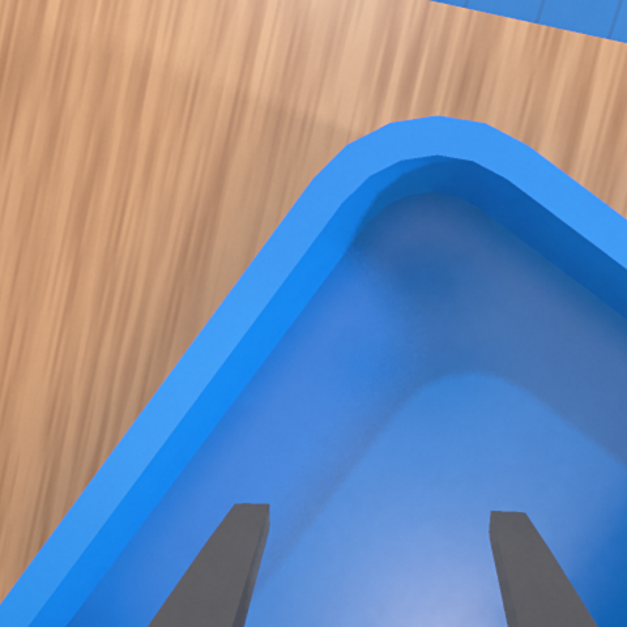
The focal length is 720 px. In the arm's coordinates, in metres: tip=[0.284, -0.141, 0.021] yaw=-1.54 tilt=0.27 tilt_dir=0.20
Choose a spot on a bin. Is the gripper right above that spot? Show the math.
Bin: at (447, 408)
Going straight down, the gripper lands at: (399, 394)
Offset right in the picture ≈ 0.014 m
Offset up in the picture ≈ -0.003 m
Picture right, in the arm's axes = (cos(yaw), sin(yaw)) = (cos(-1.54), sin(-1.54)) = (0.031, -1.000)
Picture up, in the arm's axes = (-sin(yaw), cos(yaw)) = (1.000, 0.031)
Move = offset right × picture right + offset up × picture up = 0.014 × (0.031, -1.000) + (-0.003) × (1.000, 0.031) = (-0.003, -0.014) m
New position = tip + move = (0.284, -0.141) + (-0.003, -0.014) = (0.281, -0.155) m
Length of the move = √((-0.003)² + (-0.014)²) = 0.014 m
Lined up (within 0.02 m)? 0.014 < 0.02, so yes
